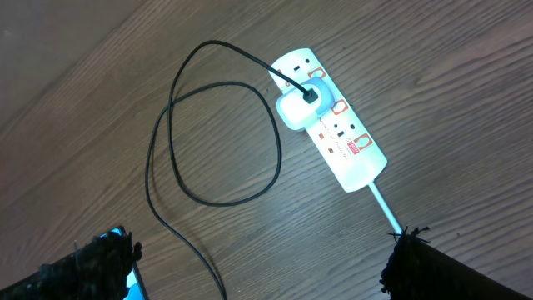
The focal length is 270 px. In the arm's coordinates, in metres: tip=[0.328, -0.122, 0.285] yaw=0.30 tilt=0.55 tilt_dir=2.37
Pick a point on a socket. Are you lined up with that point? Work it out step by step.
Socket: pixel (334, 125)
Spot straight below the gripper: (324, 183)
Error right in the image ~ 0.016 m
Error up in the image ~ 0.078 m
Image right, in the arm's axes = (cos(yaw), sin(yaw)) = (cos(0.30), sin(0.30)) = (0.955, 0.296)
Image up, in the arm's axes = (-sin(yaw), cos(yaw)) = (-0.296, 0.955)
Move = error right * image right + error up * image up = 0.016 * (0.955, 0.296) + 0.078 * (-0.296, 0.955) = (-0.008, 0.079) m
New position = tip + move = (0.328, -0.122) + (-0.008, 0.079) = (0.320, -0.043) m
Length of the move = sqrt((-0.008)**2 + 0.079**2) = 0.079 m
Lined up (within 0.02 m)? 0.079 >= 0.02, so no
